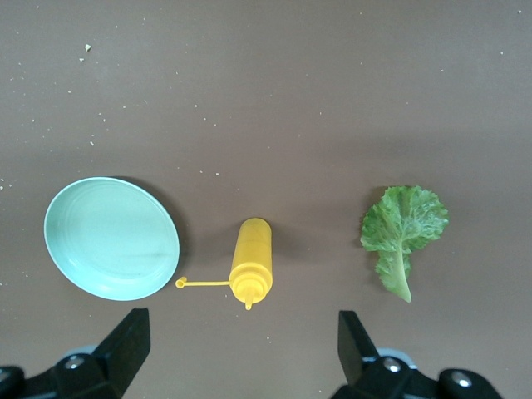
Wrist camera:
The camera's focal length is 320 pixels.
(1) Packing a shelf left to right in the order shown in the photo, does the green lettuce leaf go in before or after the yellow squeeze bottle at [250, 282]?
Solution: after
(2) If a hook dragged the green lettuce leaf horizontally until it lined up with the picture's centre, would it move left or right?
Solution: left
